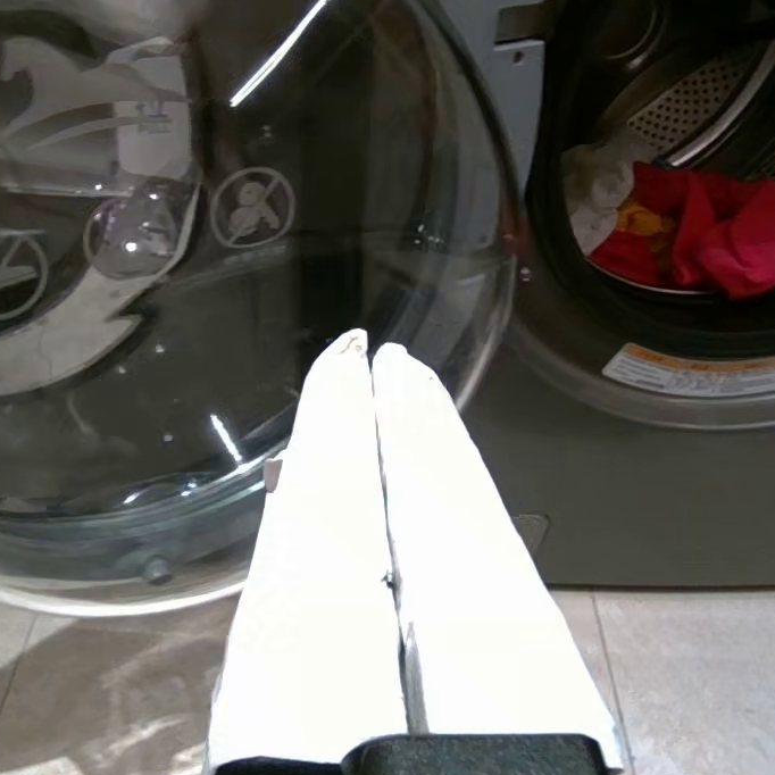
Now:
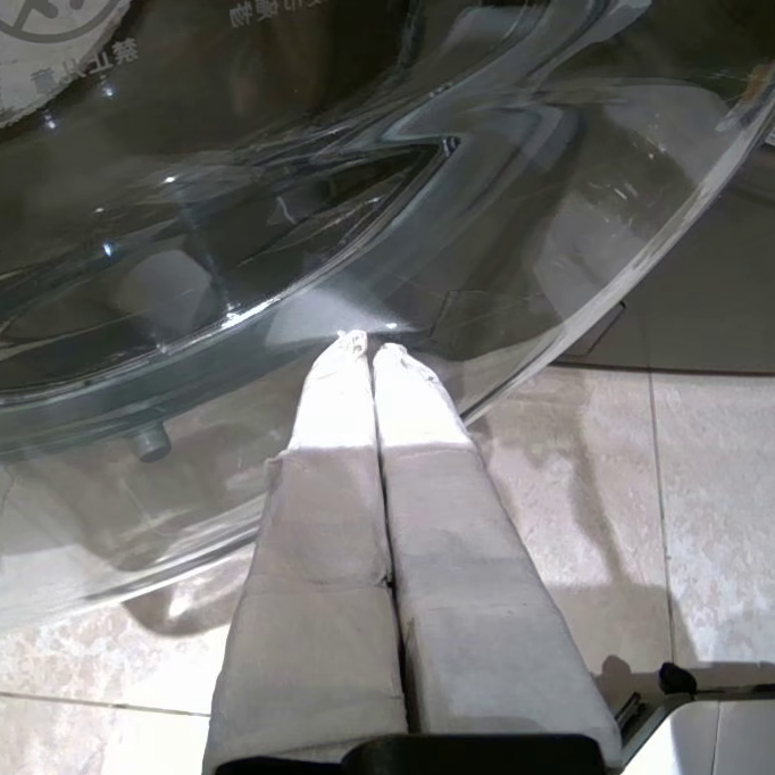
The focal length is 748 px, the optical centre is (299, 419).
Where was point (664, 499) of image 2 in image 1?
[620, 703]
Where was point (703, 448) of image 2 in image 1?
[650, 656]
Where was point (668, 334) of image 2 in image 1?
[595, 548]
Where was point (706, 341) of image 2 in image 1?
[629, 555]
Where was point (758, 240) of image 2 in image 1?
[637, 456]
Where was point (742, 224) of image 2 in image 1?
[619, 442]
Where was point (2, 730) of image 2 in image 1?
out of view
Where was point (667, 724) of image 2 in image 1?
out of view
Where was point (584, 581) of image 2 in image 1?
out of view
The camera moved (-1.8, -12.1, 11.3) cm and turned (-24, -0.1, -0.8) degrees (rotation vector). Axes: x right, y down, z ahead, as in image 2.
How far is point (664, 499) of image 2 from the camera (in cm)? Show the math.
In image 1: (620, 703)
Lens distortion: small
Corrected for the turn = (620, 703) rotated by (24, 0.1, 0.8) degrees = (599, 381)
Shift in y = 381 - 499 = -118 px
Pixels from centre = 381 - 419 = -38 px
Depth = (focal length * move down - pixels from centre * move ahead) / shift = (748 * (-12.1) - (-38) * 11.3) / (-118) = (-9050.8 - (-429.4)) / (-118) = -8621.4 / (-118) = 73.1 cm
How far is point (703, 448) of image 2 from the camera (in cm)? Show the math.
In image 1: (650, 656)
Lens distortion: small
Corrected for the turn = (650, 656) rotated by (24, 0.1, 0.8) degrees = (636, 340)
Shift in y = 340 - 448 = -108 px
Pixels from centre = 340 - 419 = -79 px
Depth = (focal length * move down - pixels from centre * move ahead) / shift = (748 * (-12.1) - (-79) * 11.3) / (-108) = (-9050.8 - (-892.7)) / (-108) = -8158.1 / (-108) = 75.5 cm
